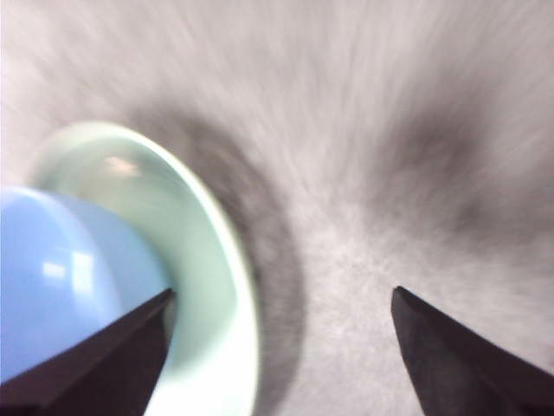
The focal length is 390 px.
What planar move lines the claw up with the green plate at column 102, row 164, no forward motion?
11.0 cm left and 1.1 cm up.
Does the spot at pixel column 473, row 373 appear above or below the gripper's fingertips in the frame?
Below.
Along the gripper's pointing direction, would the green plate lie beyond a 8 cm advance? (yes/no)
yes
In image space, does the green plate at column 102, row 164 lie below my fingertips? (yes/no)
No.
